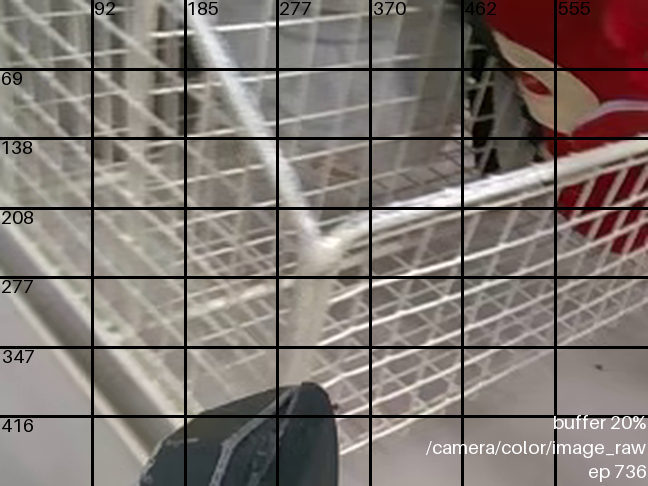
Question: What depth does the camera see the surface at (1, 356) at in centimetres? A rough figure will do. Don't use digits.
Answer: Twenty-five centimetres

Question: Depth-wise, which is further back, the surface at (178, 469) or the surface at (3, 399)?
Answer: The surface at (3, 399)

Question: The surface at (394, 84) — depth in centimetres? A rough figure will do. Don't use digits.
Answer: Twenty-seven centimetres

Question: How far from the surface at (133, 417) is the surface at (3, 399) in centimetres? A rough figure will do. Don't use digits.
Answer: Three centimetres

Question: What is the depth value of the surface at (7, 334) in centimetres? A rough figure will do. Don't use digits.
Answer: Twenty-five centimetres

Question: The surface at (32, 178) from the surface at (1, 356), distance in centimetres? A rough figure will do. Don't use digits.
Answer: Five centimetres

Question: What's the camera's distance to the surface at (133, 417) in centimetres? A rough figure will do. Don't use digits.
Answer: Twenty-three centimetres

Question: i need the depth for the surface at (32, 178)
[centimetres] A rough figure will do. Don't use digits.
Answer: Twenty-six centimetres

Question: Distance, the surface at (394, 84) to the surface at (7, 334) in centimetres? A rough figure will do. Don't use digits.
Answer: Thirteen centimetres

